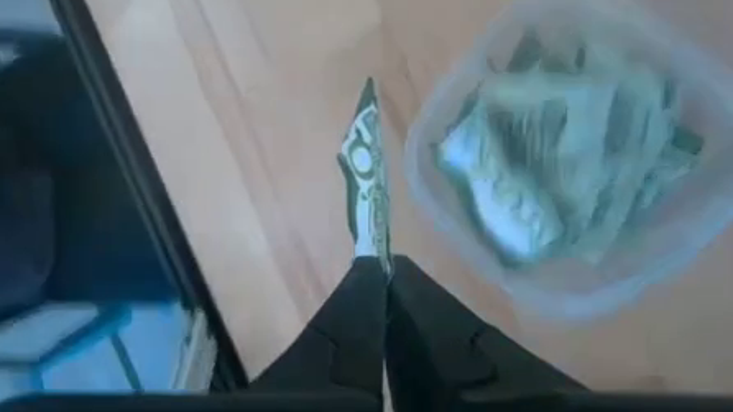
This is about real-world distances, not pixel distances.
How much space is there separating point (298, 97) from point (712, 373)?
203 millimetres

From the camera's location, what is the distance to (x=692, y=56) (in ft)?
0.584

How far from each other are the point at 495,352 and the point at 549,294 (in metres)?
0.173

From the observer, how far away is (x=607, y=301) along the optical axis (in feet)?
0.706

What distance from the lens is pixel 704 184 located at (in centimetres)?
18.7

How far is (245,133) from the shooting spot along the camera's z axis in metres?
0.287

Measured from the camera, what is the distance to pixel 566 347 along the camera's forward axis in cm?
22.8

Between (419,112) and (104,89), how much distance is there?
0.721 ft

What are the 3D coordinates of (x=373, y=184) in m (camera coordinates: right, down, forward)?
(0.001, -0.005, 0.112)

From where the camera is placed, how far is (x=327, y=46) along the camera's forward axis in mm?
246

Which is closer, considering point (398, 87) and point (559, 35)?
point (559, 35)

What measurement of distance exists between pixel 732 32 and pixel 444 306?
0.156m

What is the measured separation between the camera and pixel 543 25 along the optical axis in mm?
198

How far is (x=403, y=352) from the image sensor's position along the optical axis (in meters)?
0.084

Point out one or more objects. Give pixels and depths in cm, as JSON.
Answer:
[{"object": "packet", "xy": [372, 245], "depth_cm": 10.1}]

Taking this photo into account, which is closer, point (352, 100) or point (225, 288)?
point (352, 100)

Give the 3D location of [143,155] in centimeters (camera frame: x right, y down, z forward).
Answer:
(-14.4, -3.3, 33.3)

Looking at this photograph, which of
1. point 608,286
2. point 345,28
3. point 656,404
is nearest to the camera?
point 656,404
